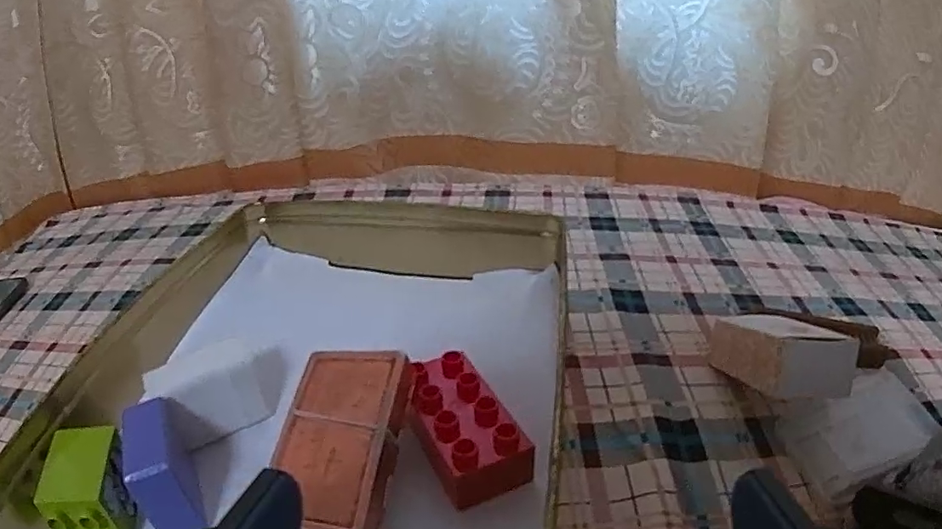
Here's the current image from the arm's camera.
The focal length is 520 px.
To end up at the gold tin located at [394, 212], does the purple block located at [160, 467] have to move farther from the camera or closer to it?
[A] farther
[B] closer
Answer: A
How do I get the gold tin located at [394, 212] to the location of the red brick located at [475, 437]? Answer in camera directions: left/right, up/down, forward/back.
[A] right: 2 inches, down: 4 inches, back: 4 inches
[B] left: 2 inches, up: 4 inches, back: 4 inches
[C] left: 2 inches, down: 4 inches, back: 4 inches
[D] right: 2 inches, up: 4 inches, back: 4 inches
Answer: A
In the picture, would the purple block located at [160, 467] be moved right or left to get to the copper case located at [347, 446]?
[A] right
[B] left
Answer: A
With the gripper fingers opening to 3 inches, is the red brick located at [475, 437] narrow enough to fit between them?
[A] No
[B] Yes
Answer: B
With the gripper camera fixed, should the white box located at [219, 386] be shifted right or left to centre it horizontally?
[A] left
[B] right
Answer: B
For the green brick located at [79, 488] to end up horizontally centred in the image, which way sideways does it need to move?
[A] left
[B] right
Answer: B
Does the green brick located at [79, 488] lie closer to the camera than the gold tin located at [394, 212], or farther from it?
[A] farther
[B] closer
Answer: B
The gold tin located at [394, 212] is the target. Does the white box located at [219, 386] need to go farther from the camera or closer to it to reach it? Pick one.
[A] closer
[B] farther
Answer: B
